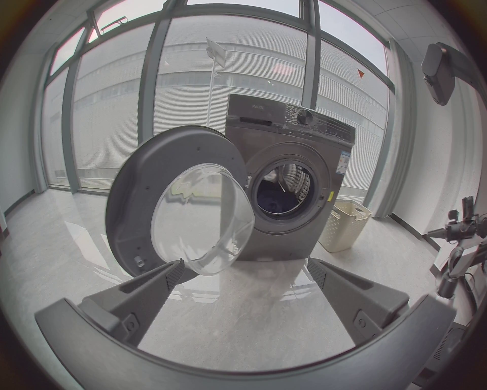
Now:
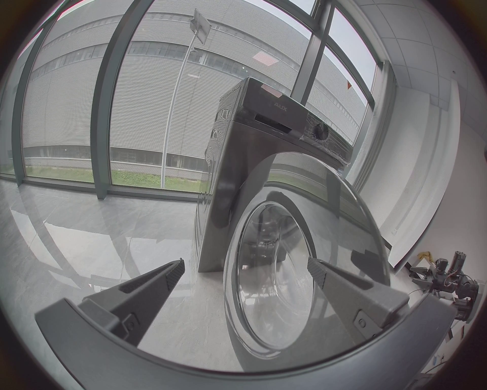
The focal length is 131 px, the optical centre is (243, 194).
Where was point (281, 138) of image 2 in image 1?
[267, 130]
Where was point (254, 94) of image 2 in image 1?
[235, 105]
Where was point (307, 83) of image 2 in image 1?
[313, 82]
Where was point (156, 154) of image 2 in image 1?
hidden
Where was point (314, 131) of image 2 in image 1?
[297, 118]
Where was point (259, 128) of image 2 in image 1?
[245, 127]
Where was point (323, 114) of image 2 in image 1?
[341, 107]
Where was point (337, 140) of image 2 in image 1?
[330, 122]
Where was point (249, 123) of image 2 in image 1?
[237, 125]
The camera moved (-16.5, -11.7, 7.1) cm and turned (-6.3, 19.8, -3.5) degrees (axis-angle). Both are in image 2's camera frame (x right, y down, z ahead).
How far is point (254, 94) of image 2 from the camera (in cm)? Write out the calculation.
Same point in image 1: (235, 105)
Lens distortion: too large to triangulate
Estimated depth ≈ 27.2 cm
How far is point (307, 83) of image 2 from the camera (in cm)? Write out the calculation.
Same point in image 1: (313, 82)
Lens distortion: too large to triangulate
Estimated depth ≈ 83.9 cm
